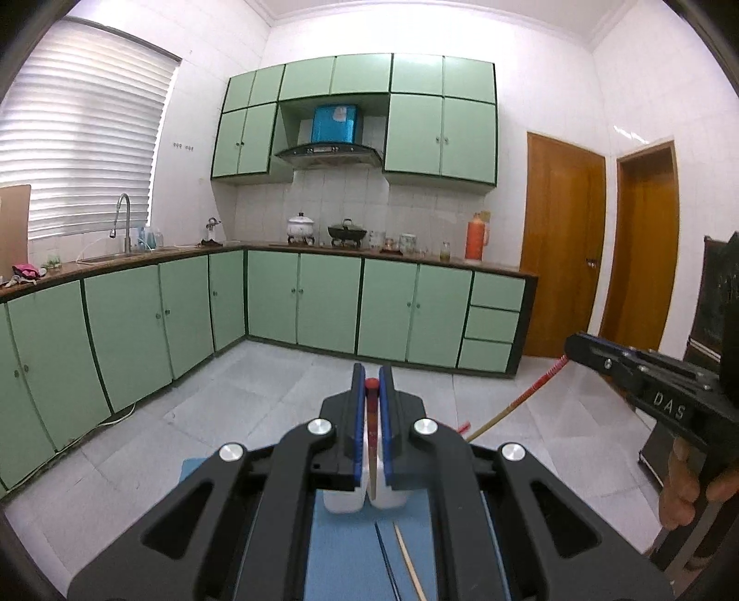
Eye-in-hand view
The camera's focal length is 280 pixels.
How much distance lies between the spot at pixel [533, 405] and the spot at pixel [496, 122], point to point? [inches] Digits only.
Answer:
76.1
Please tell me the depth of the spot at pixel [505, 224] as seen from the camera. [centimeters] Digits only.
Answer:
213.1
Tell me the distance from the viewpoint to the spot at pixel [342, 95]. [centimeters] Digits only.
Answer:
171.3
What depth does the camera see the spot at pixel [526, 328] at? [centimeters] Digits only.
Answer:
175.3
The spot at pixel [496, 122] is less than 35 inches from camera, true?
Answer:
No.
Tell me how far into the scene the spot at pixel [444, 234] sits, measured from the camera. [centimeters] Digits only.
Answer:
225.4
